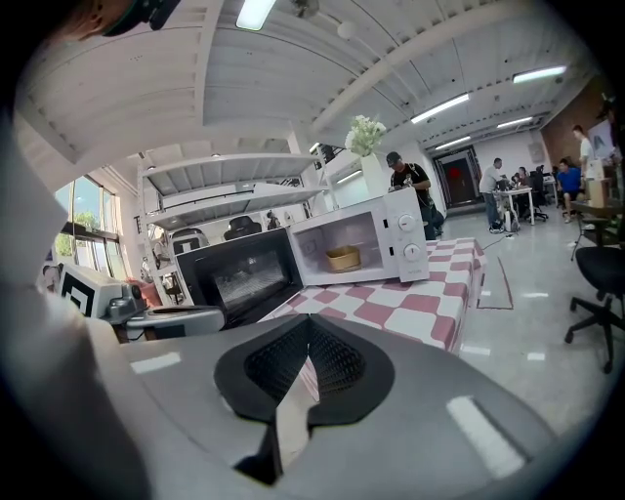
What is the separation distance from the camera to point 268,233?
453 mm

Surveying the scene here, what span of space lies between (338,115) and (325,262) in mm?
2833

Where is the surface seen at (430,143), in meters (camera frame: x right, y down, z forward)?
(3.629, -3.129, 3.239)

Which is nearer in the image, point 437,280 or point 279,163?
point 437,280

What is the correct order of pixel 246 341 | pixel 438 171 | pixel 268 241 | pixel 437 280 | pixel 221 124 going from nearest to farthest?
pixel 246 341 → pixel 437 280 → pixel 268 241 → pixel 221 124 → pixel 438 171

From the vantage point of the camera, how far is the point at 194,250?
280 mm

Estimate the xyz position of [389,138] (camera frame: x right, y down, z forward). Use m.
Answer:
(1.973, -2.724, 3.013)

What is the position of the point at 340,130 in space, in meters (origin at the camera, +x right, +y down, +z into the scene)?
(0.597, -2.387, 2.584)

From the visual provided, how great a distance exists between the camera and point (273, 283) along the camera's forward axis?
0.46m

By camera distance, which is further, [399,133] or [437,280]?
[399,133]

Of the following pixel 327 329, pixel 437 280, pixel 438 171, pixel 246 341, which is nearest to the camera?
pixel 246 341

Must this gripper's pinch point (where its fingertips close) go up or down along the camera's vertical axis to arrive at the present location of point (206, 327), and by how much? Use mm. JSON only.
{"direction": "down", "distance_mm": 33}

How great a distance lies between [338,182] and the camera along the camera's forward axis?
4658 millimetres

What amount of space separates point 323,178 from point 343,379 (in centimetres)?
200.2

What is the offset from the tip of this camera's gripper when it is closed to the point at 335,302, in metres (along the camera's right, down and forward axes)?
(0.075, 0.110, 0.296)

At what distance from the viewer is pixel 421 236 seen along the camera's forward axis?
12.07 inches

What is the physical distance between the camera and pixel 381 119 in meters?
2.34

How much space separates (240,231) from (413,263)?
183.6 cm

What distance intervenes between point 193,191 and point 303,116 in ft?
6.89

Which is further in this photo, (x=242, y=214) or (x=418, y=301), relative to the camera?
(x=242, y=214)

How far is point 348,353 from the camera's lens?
0.212ft

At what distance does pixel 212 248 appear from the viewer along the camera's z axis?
314 millimetres

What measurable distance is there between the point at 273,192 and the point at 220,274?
1246 millimetres

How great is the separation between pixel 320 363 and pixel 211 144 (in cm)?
348.3

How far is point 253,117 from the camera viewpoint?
172.0cm

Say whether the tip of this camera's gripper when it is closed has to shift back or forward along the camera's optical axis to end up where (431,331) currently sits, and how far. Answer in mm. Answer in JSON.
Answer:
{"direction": "forward", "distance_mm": 83}

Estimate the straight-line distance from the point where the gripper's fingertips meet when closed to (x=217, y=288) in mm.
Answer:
307
